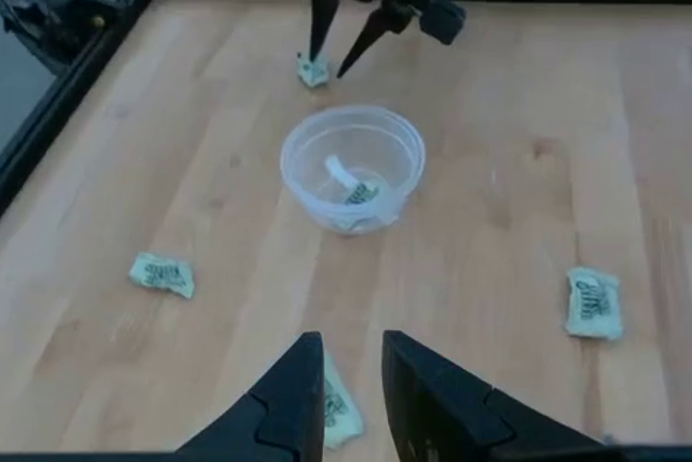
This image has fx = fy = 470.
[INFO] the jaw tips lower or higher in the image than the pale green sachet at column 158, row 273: lower
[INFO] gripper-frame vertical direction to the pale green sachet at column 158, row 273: down
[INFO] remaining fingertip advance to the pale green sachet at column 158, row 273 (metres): 0.25
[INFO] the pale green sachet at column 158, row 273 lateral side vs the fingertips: left
